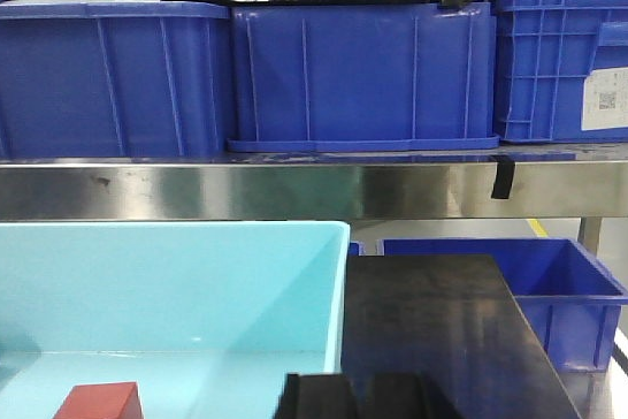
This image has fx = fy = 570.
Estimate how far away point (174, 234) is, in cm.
40.4
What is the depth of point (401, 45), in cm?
72.4
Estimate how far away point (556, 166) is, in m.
0.583
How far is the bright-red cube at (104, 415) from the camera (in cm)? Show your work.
True size: about 4.8 cm
Opposite edges: (54, 415), (143, 415)
Size in the image = 143 - 54 = 89 px
Depth = focal length * true size / size in the image = 570 * 4.8 / 89 = 30.7 cm
